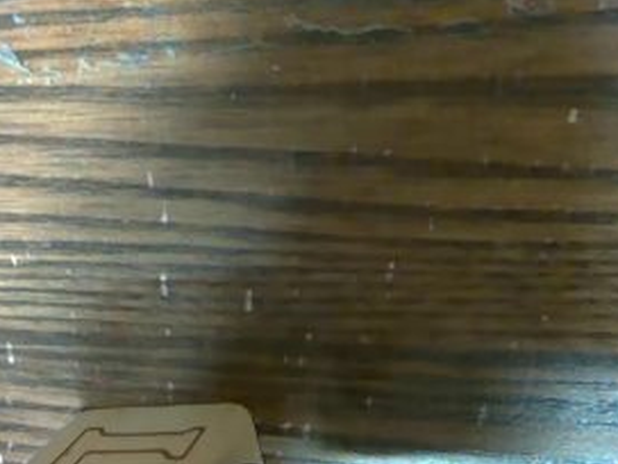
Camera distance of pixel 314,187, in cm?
Maybe 9.7 cm.
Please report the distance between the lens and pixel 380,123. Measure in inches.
The depth is 3.6 in.
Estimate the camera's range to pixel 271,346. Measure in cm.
It's 10.5 cm away.
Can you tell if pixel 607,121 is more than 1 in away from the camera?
Yes
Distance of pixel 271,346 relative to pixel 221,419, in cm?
About 1.3 cm.
